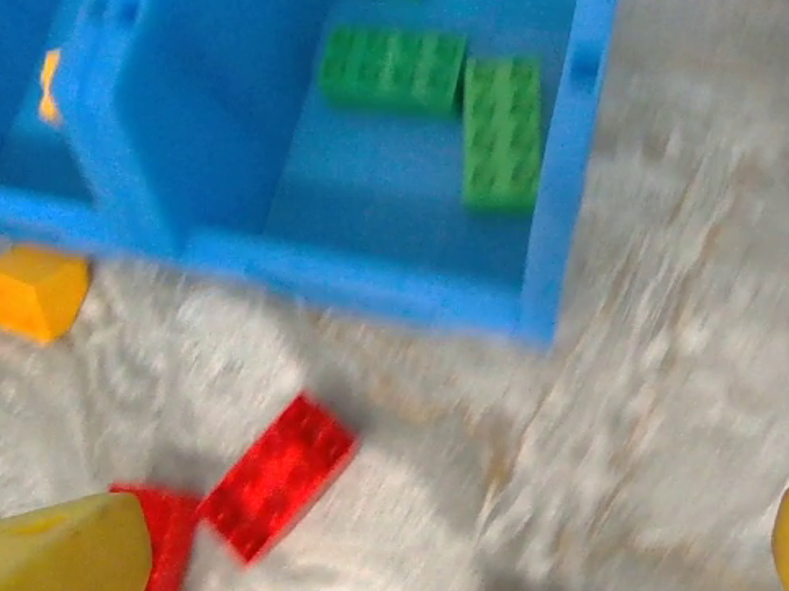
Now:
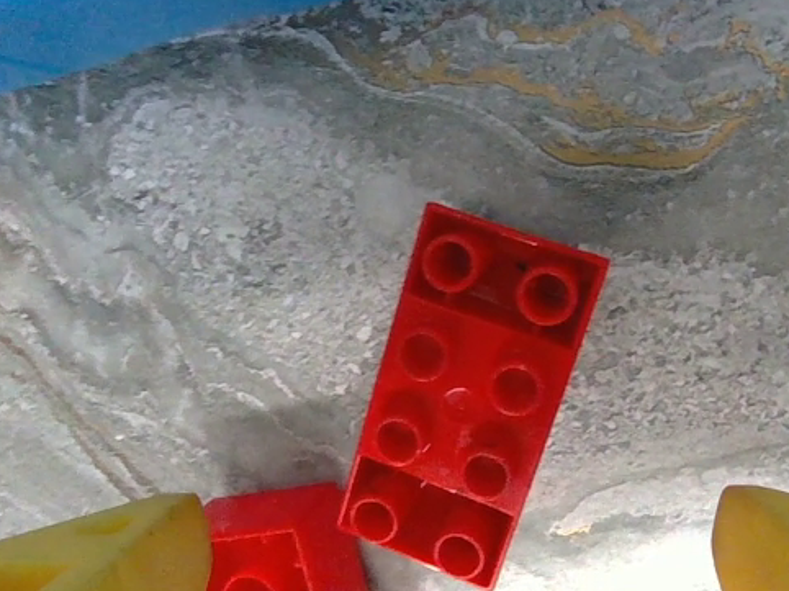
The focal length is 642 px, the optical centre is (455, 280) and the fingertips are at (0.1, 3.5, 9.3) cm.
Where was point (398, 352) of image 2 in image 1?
[259, 447]
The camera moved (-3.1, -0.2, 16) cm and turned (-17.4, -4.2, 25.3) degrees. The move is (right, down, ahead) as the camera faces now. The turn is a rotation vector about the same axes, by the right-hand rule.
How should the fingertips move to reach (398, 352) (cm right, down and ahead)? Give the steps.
Match in image 1: (259, 447)
Lens distortion: too large to triangulate
Depth ≈ 10.9 cm
Right of the camera = (x − centre x) × depth / focal length = (398 − 455) × 10.9 / 642 = -1.0 cm
Down from the camera = (y − centre y) × depth / focal length = (352 − 280) × 10.9 / 642 = 1.2 cm
Offset = (right, down, depth) − fingertips = (-1.0, 1.2, 10.9) − (0.1, 3.5, 9.3) = (-1.1, -2.3, 1.6) cm
Is that point where the fingertips would close? no
